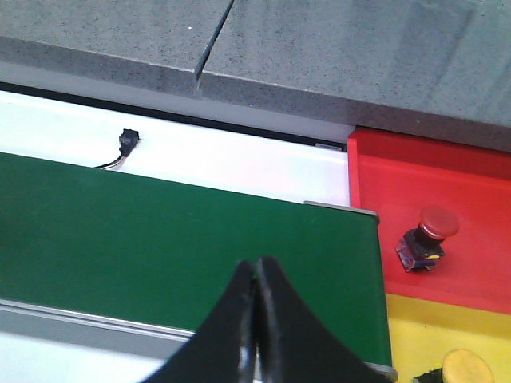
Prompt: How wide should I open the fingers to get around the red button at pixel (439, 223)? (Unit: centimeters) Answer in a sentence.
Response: The physical width of the red button at pixel (439, 223) comes out to 3.6 cm.

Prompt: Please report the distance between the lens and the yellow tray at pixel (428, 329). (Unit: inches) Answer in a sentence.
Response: The camera sees the yellow tray at pixel (428, 329) at a depth of 15.6 in.

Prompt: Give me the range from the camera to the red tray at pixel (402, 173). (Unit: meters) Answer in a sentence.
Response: Along the camera's viewing axis, the red tray at pixel (402, 173) is 0.550 m out.

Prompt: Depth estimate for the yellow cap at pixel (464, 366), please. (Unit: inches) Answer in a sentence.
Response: From the viewpoint of this photo, the yellow cap at pixel (464, 366) is 11.8 in away.

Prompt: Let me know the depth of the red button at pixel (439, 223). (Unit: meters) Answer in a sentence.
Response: The red button at pixel (439, 223) lies at roughly 0.396 m from the camera.

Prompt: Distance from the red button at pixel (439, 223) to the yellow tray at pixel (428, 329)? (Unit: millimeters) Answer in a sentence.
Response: The distance separating the yellow tray at pixel (428, 329) and the red button at pixel (439, 223) is roughly 107 mm.

